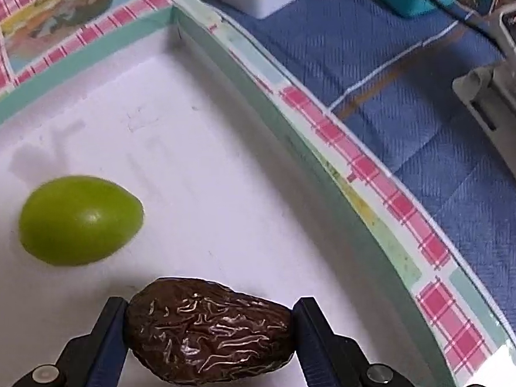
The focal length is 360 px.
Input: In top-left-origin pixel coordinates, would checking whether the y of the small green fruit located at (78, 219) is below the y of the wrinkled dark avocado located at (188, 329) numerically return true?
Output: Yes.
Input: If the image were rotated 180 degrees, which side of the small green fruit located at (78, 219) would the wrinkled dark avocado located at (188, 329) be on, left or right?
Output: Left.
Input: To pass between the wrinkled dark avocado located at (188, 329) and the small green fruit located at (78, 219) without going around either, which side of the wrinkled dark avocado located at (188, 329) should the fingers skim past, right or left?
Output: Left.
